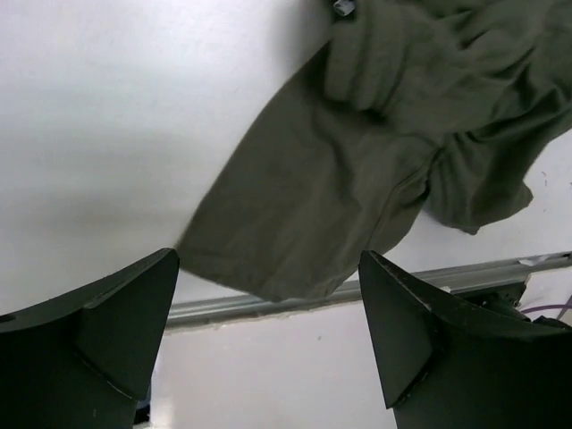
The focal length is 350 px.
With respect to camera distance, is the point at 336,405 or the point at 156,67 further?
the point at 336,405

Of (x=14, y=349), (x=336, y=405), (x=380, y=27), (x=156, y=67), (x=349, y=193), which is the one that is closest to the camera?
(x=14, y=349)

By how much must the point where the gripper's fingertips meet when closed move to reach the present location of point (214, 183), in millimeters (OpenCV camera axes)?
(-47, -45, 135)

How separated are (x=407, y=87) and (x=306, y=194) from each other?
123mm

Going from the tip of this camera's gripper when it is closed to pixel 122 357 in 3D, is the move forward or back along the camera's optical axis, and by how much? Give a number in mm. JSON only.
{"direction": "back", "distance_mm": 49}

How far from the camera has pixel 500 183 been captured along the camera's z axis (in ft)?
1.193

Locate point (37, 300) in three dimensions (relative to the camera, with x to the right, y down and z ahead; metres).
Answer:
(-0.189, 0.064, 0.270)

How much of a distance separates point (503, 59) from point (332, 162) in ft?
0.483

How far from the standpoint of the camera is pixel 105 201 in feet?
0.844

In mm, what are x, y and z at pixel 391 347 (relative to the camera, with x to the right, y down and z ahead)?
(34, 40, 107)

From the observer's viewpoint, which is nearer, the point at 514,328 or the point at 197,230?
the point at 514,328

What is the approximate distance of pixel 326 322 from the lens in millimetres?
420

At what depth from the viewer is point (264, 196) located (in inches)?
11.96

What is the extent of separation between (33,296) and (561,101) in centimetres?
48.9

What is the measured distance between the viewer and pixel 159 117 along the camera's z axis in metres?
0.246

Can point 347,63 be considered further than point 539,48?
No

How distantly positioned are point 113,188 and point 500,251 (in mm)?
537

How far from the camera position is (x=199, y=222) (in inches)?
11.60

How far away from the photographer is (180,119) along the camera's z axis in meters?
0.252

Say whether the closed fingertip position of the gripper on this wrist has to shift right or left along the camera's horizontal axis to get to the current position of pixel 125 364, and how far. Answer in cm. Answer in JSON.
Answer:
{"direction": "left", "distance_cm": 4.0}

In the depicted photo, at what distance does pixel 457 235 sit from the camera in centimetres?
46.1

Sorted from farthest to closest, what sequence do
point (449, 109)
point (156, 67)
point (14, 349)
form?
1. point (449, 109)
2. point (156, 67)
3. point (14, 349)

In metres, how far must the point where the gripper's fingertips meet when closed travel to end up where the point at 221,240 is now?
0.167

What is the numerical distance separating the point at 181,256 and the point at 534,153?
36.3cm

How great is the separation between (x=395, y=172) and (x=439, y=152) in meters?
0.044

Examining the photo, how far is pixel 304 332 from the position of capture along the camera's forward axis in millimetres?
412

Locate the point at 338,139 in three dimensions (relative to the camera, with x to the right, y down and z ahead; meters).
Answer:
(0.051, -0.067, 0.301)
